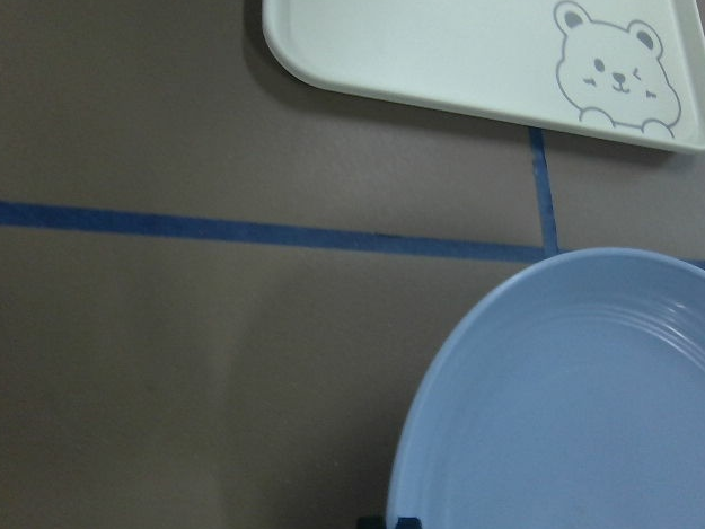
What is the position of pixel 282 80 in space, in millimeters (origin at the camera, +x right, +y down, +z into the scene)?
(-34, -90, 256)

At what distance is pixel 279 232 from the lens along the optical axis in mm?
237

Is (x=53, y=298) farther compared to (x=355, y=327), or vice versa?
(x=355, y=327)

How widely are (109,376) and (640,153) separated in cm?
32.3

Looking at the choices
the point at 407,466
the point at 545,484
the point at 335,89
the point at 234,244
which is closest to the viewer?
the point at 407,466

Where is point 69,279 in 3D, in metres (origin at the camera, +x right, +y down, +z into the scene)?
(-0.110, 0.006, 0.204)

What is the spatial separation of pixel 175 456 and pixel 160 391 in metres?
0.03

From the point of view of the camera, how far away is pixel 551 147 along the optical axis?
1.004 ft

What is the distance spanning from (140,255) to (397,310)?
0.379ft

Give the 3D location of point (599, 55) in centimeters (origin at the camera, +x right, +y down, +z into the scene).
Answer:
(15.9, -13.4, 33.7)

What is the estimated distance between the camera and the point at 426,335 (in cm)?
24.9

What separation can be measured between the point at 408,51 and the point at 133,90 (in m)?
0.14

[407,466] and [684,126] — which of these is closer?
[407,466]

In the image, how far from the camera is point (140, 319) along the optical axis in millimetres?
208

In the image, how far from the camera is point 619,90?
1.097ft

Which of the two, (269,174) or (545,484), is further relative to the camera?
(269,174)

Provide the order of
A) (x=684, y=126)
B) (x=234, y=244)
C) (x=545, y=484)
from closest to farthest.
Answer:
1. (x=545, y=484)
2. (x=234, y=244)
3. (x=684, y=126)

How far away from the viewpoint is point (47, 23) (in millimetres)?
226

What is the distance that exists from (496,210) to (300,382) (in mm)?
140

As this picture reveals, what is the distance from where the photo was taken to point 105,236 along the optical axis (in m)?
0.21

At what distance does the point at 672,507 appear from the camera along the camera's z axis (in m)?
0.21

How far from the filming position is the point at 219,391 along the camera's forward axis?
211 millimetres

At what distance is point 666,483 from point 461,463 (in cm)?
9.1
